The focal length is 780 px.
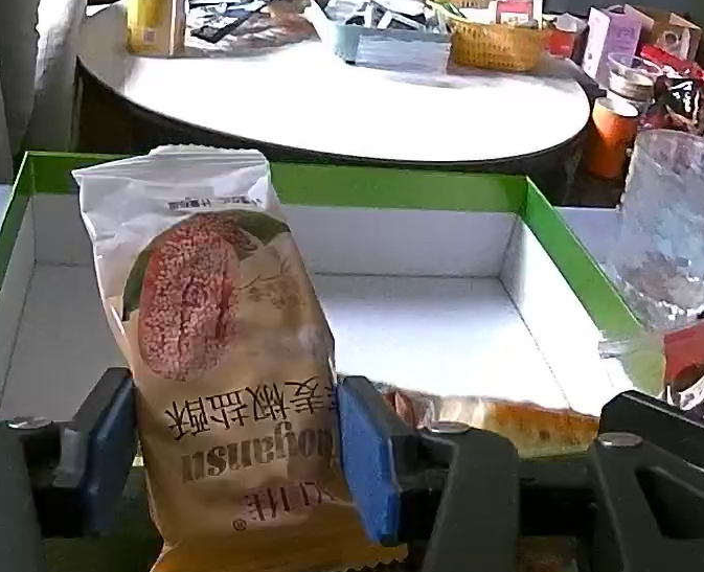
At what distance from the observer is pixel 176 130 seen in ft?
2.82

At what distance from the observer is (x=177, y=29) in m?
1.01

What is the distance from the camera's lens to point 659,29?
2661 mm

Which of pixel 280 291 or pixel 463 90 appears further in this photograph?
pixel 463 90

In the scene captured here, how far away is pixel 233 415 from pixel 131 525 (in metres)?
0.12

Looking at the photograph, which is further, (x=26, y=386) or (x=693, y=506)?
(x=26, y=386)

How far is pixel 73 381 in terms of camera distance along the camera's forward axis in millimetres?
342

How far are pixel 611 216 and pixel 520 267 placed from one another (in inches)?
6.34

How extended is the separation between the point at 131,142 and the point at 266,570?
2.810 ft

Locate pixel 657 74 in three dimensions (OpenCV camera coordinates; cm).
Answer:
(49.3, -31.9, 114.6)

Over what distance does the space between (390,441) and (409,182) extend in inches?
12.78

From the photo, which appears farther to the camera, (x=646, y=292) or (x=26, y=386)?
(x=646, y=292)

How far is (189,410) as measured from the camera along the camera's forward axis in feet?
0.48

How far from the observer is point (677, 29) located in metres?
2.68

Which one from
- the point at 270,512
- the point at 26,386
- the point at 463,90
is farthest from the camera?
the point at 463,90

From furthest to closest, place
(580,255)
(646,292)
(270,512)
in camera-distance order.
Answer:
(646,292), (580,255), (270,512)

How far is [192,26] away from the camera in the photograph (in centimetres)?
106.7

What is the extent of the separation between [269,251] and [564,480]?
90mm

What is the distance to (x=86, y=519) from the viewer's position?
9.7cm

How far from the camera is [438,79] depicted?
1.07m

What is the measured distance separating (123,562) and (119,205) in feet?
0.46

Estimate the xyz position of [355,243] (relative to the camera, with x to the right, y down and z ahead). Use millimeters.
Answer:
(2, -24, 440)

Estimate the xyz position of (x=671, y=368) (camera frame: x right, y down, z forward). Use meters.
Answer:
(0.084, 0.023, 0.194)
